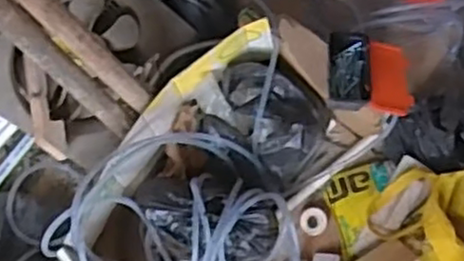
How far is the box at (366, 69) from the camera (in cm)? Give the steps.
Opposite edges: (328, 76), (407, 76)
Physical size ≈ 14.8 cm
Size in the image = 407 - 328 = 79 px
Focal length ≈ 680 px
Distance = focal length × physical size / size in the image = 680 × 14.8 / 79 = 127.4 cm
